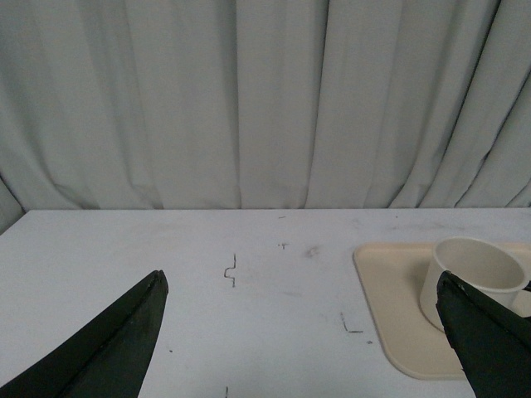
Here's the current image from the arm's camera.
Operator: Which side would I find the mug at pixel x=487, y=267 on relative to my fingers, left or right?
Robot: The answer is right.
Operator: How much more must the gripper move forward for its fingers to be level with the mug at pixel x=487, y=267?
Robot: Approx. 22.2 centimetres.
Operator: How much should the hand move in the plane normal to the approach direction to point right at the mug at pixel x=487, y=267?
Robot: Move 25.5 centimetres to the right and 19.1 centimetres down.
